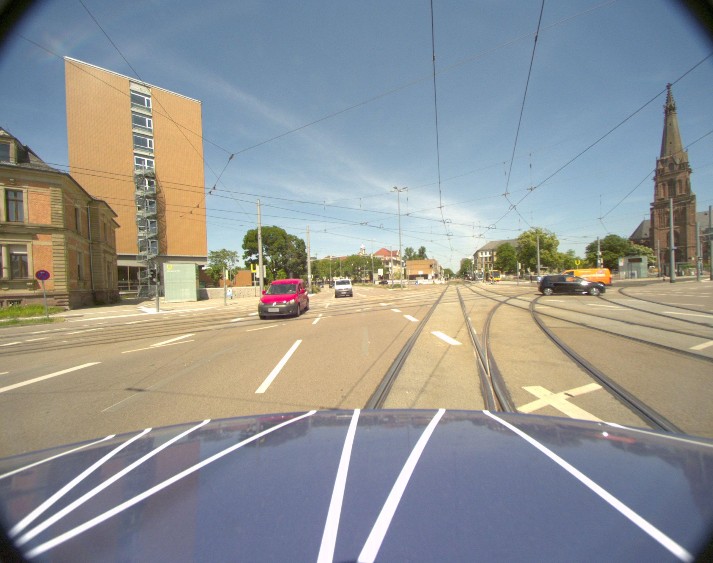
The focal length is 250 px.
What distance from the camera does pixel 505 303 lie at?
14.4 m

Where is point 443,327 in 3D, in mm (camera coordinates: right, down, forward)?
(2792, 1417, 8226)

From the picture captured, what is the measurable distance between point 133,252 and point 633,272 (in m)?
89.3

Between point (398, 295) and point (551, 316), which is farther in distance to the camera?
point (398, 295)

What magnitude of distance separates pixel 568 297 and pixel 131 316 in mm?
28367

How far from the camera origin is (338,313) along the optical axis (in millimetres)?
13227

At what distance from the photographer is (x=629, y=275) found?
46.3 meters

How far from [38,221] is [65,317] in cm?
905

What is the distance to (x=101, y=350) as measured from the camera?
23.7 feet

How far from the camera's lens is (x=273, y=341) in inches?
281

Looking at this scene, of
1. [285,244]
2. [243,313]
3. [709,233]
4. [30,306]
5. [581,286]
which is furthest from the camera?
[285,244]

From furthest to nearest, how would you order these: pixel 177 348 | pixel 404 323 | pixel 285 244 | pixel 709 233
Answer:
pixel 285 244 > pixel 709 233 > pixel 404 323 > pixel 177 348

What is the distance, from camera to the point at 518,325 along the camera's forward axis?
26.1 feet

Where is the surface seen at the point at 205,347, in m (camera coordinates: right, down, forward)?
(-4.12, 1.71, 6.79)

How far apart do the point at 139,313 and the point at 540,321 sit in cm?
2383

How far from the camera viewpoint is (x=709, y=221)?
30.4m

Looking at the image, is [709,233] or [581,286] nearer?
[581,286]

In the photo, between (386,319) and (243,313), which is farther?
(243,313)

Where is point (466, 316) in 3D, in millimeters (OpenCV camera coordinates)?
(4495, 1314, 10308)

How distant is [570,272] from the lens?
24.5 metres

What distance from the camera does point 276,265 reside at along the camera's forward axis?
75268 millimetres

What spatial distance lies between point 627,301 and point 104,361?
20.9 m

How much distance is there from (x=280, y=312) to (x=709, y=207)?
2011 inches
